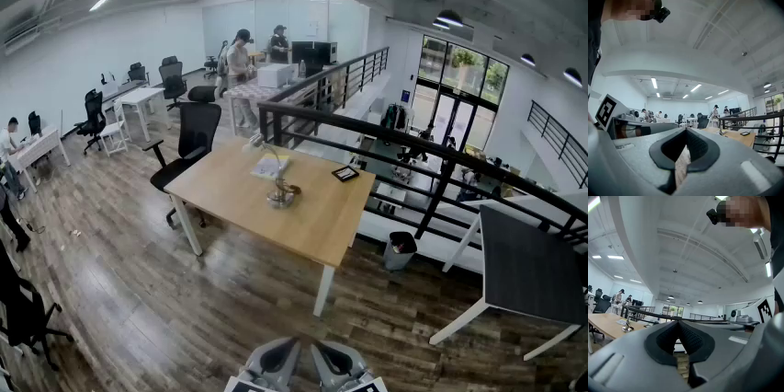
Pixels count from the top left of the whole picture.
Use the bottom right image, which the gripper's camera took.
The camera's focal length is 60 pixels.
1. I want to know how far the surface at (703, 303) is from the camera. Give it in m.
6.62 metres
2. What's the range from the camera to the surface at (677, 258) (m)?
2.65 metres
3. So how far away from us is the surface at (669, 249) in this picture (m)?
2.12 metres
